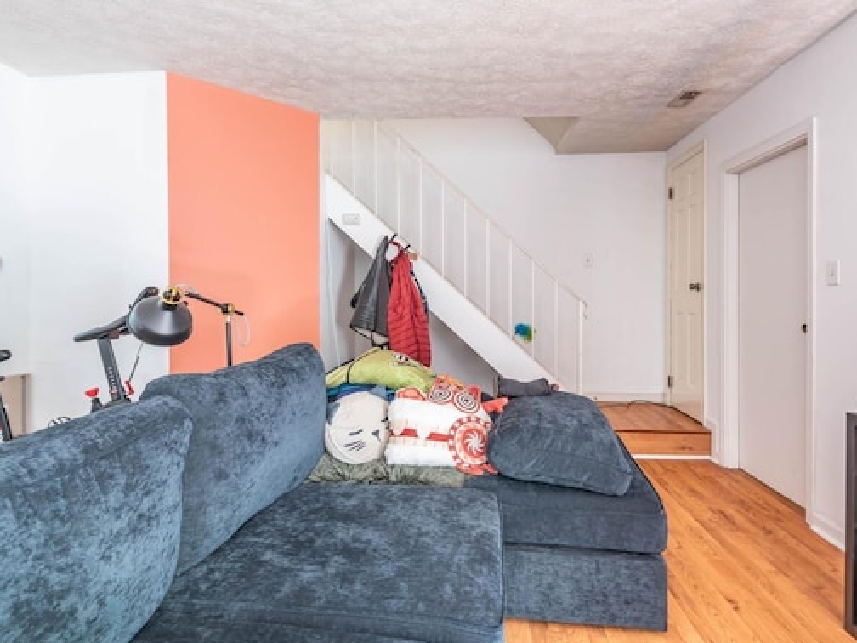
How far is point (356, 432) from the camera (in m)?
1.852
